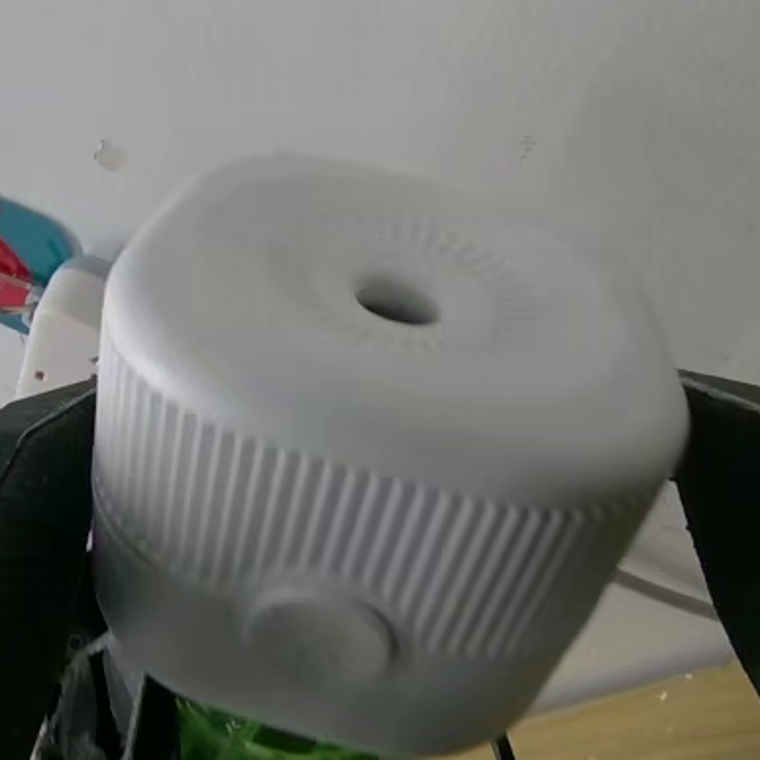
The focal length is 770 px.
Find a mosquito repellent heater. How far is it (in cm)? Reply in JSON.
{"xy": [387, 442], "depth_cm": 6.4}
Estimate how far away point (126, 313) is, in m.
0.07
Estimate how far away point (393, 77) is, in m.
0.21
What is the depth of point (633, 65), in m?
0.19
